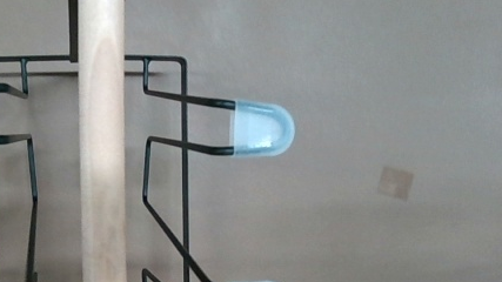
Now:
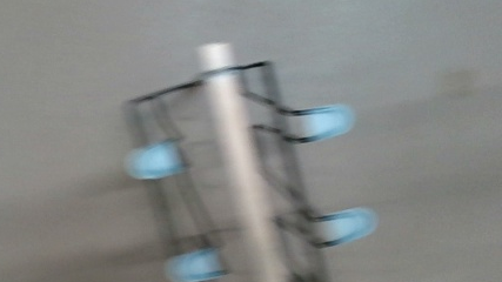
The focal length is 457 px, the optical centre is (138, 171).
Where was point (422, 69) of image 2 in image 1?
[368, 161]
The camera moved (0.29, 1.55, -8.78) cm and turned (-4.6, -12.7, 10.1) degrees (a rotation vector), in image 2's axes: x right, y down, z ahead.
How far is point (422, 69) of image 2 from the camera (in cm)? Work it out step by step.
Same point in image 1: (368, 161)
Lens distortion: small
Without the rotation = (368, 161) rotated by (4.6, 12.7, -10.1) degrees = (506, 63)
Disparity in x = 506 − 422 = 84 px
Pixels from centre = 506 − 138 = 368 px
Depth = (focal length × move right − pixels from centre × move ahead) ÷ disparity = (457 × 0.29 − 368 × (-8.78)) ÷ 84 = (132.53 − (-3231.04)) ÷ 84 = 3363.57 ÷ 84 = 40.0 cm
